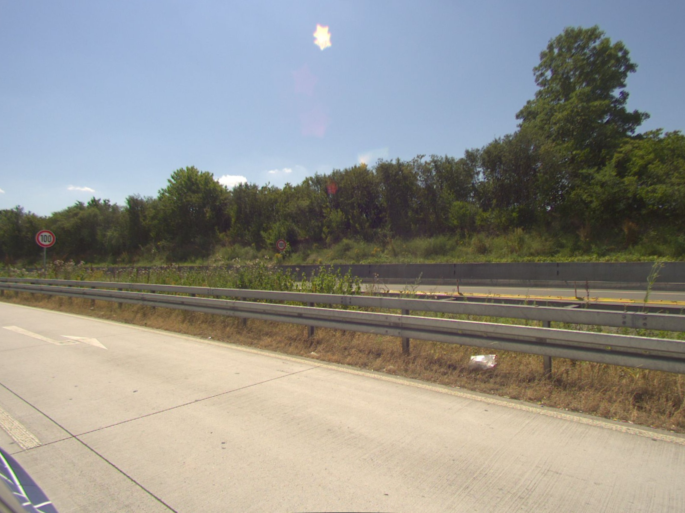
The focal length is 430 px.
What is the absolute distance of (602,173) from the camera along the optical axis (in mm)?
19398

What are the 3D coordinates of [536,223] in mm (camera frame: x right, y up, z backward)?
(10045, 1672, -22025)

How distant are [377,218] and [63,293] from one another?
22.4 m

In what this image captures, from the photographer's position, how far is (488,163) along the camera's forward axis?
24532mm

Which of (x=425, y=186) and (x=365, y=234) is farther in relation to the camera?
(x=365, y=234)

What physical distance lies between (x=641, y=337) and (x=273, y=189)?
3455cm

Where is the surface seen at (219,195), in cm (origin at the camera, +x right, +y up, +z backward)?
(-1180, 574, -4122)

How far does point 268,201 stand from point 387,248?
52.1ft

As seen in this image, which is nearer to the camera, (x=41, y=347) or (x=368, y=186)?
(x=41, y=347)

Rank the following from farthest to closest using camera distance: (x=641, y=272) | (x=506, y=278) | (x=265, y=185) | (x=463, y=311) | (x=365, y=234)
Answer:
(x=265, y=185)
(x=365, y=234)
(x=506, y=278)
(x=641, y=272)
(x=463, y=311)

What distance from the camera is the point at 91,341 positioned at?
8.14 meters

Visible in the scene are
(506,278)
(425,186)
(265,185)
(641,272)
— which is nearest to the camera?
(641,272)

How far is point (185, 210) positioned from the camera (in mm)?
41072

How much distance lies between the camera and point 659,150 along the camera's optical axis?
770 inches

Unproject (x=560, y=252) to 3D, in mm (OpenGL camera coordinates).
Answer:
(10195, 207, -19842)

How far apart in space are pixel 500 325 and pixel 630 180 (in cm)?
1570

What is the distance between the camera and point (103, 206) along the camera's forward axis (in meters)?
49.2

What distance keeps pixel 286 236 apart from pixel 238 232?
687 centimetres

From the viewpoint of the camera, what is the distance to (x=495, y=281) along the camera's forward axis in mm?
20144

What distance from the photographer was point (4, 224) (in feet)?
204

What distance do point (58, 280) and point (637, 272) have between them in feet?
75.8

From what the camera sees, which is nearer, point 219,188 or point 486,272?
point 486,272

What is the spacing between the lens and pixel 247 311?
8449mm
